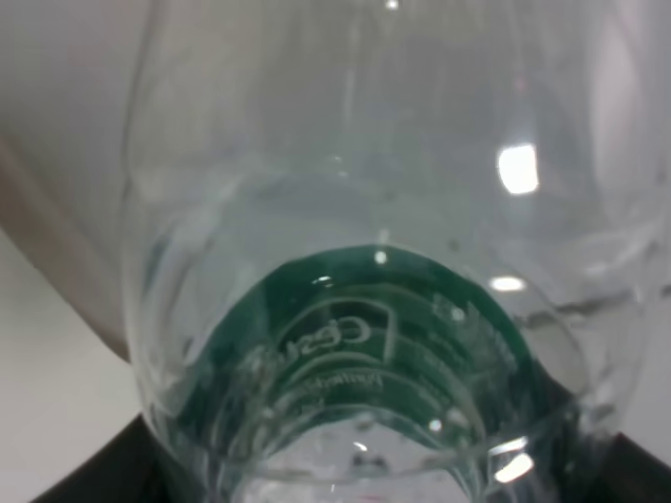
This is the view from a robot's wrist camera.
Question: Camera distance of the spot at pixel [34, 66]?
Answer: Its depth is about 9.9 in.

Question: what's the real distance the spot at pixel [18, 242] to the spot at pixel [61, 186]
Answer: 1.2 in

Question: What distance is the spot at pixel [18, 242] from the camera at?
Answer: 10.5 in or so.

